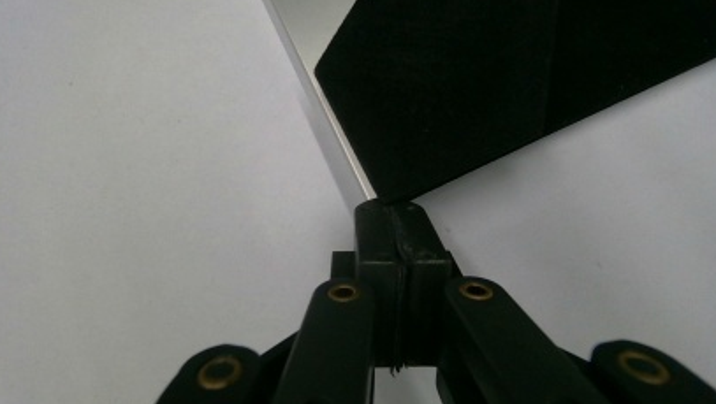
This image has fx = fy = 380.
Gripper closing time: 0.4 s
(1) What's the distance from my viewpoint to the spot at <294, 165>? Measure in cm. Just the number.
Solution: 12.3
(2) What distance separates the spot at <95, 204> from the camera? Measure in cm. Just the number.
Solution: 12.6
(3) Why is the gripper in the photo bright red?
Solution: The gripper isn't red; it's black.
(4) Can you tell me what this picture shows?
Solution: A black gripper with brass-coloured rings at its joints reaches over a white surface toward a flat, dark, angular piece beside a pale, shiny-edged object.
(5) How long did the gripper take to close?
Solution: It took 0.4 s to close.
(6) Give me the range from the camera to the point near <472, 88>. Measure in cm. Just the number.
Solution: 11.2
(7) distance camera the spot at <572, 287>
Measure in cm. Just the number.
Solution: 10.8
